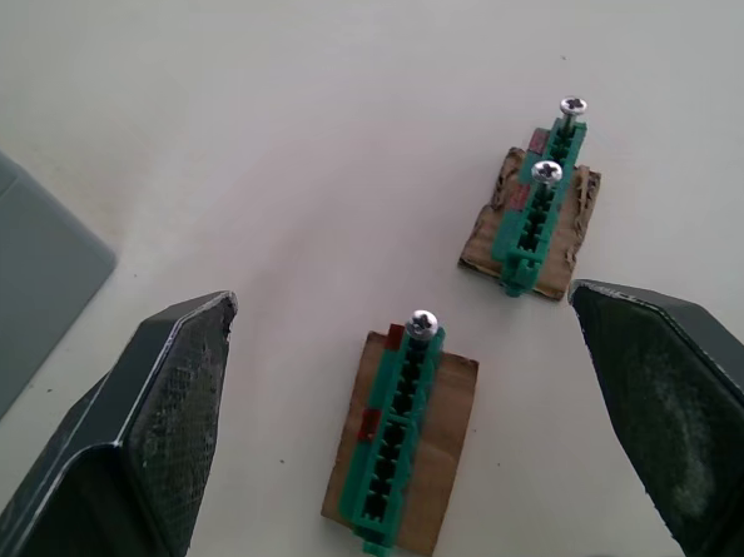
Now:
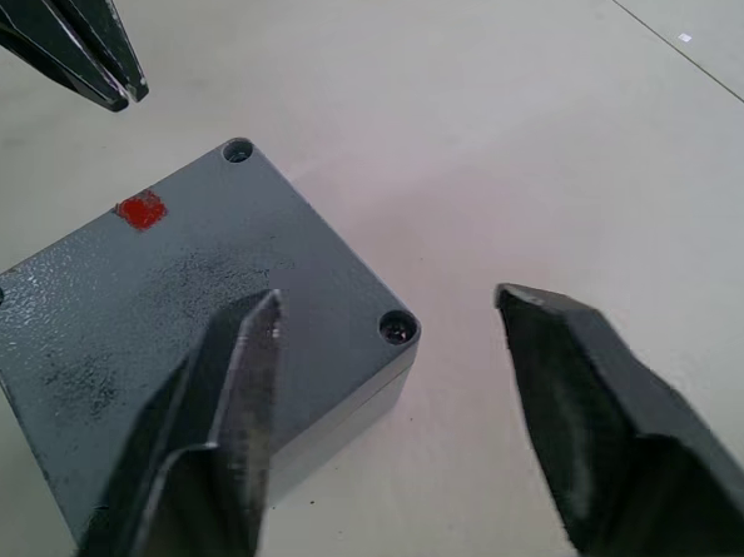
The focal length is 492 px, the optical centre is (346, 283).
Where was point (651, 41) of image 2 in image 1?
out of view
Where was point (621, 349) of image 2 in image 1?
on the gripper
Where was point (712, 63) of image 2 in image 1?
out of view
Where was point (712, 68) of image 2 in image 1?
out of view
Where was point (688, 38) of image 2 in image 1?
out of view
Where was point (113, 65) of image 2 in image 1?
moved
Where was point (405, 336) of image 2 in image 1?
moved
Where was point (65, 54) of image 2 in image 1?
moved
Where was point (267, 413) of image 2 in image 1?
on the gripper
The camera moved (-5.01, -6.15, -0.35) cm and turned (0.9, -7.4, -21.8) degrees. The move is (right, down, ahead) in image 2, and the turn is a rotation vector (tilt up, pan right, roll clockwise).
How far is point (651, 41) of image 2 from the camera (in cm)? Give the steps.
Match in image 1: out of view, so can't triangulate
Depth ≈ 23.7 cm
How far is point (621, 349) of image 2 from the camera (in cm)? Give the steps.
Match in image 1: it moves with the camera, so can't triangulate
Depth ≈ 6.9 cm
